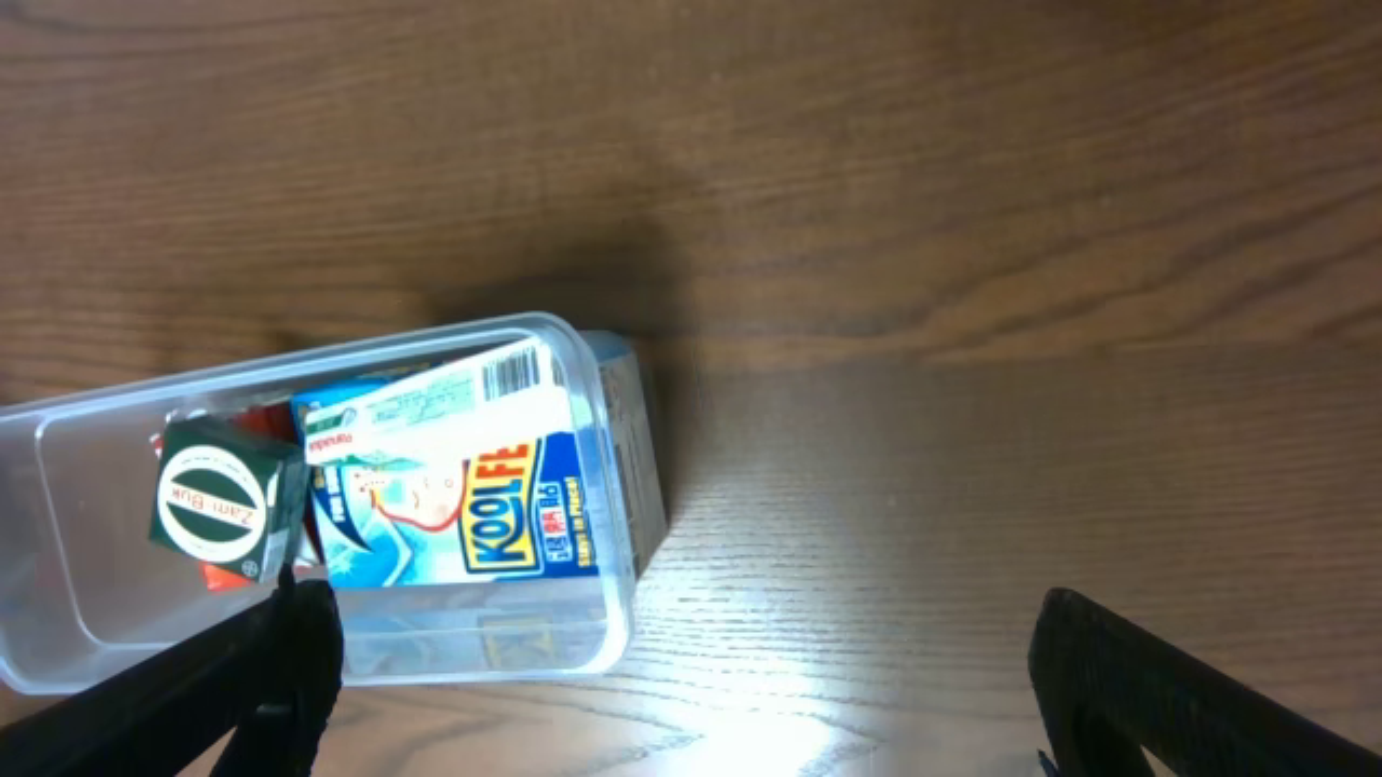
Turn this picture through a half turn: is the container at (109, 601) then on the left or right of it? Right.
In which direction, right or left, would the dark green Zam-Buk box at (232, 473) travel across the frame if it were taken away from the middle? Left.
